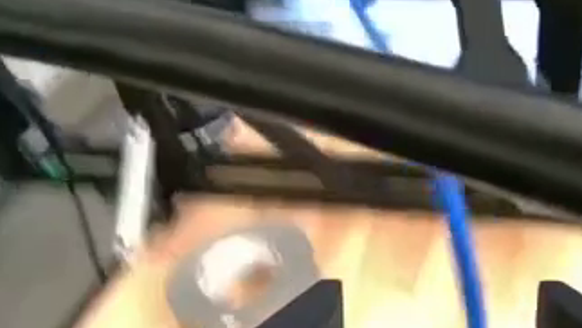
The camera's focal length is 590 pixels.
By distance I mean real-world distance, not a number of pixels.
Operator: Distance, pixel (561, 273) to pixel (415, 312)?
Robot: 0.140 meters
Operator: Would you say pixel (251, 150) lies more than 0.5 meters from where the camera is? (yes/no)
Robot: yes
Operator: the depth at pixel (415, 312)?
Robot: 0.503 meters
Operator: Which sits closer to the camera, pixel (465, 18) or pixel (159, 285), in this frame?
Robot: pixel (465, 18)
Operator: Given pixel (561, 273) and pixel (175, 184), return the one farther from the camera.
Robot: pixel (175, 184)
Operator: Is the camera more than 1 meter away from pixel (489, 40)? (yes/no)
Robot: no
